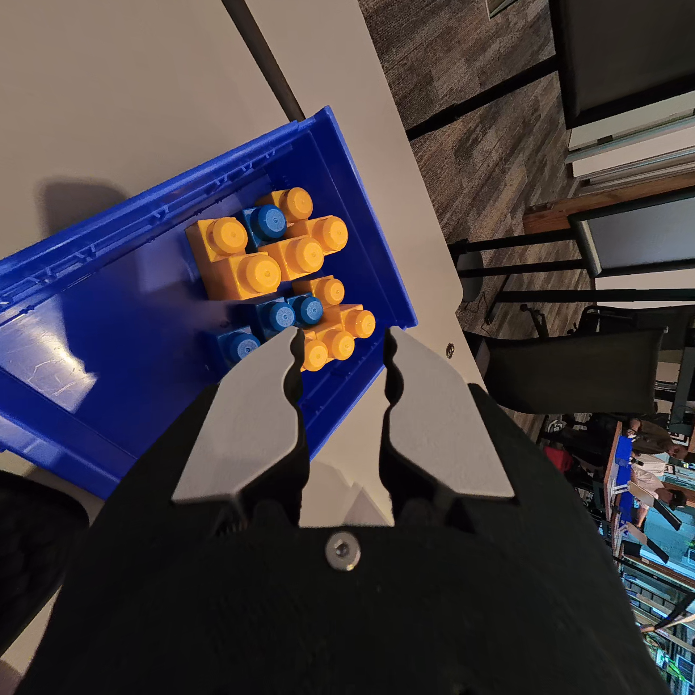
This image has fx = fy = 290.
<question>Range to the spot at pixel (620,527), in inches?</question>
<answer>146.5 inches</answer>
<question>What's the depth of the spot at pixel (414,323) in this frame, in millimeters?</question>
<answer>322 millimeters</answer>
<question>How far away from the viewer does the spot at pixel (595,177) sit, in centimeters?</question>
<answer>333.3 centimeters</answer>
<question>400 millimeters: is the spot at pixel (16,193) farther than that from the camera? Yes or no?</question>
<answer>no</answer>
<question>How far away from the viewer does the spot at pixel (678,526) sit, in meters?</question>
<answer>2.936 meters</answer>
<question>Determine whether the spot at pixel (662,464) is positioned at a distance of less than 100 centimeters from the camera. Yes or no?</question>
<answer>no</answer>
